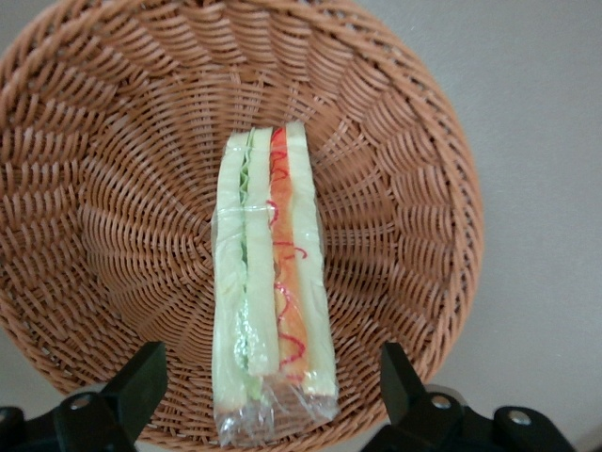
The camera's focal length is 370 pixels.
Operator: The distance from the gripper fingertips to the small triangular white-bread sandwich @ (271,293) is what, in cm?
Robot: 2.8cm
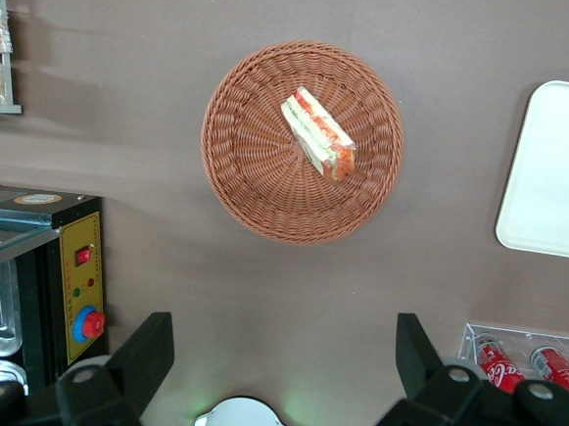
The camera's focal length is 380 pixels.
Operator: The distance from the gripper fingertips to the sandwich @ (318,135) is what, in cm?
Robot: 35.5cm
